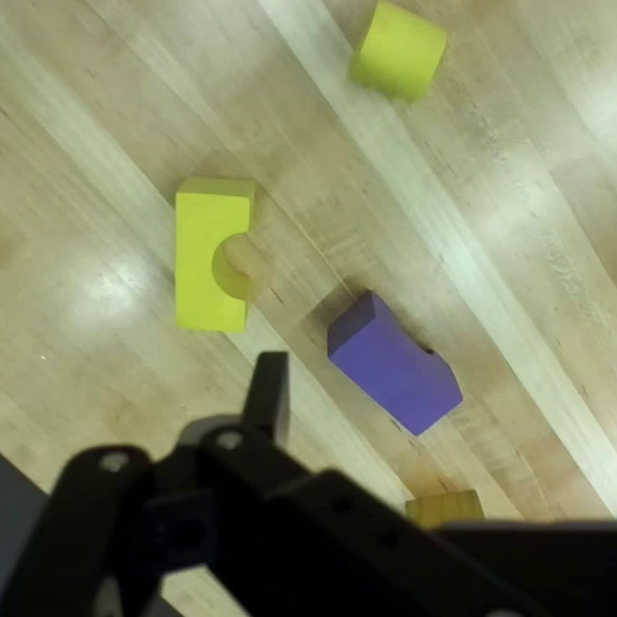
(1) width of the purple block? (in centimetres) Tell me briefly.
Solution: It's about 4.0 cm across.
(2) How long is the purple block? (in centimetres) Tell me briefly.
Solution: 8.5 cm.
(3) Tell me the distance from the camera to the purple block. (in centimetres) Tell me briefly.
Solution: 34.9 cm or so.
